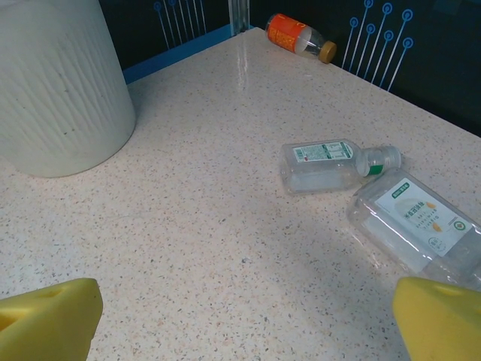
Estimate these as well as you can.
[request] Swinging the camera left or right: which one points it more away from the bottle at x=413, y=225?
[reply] Left.
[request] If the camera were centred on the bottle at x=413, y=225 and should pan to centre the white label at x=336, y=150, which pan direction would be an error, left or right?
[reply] Right.
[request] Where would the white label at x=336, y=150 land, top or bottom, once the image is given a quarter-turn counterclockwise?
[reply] Top.
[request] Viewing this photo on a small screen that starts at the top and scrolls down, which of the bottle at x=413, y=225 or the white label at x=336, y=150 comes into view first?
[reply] The white label.
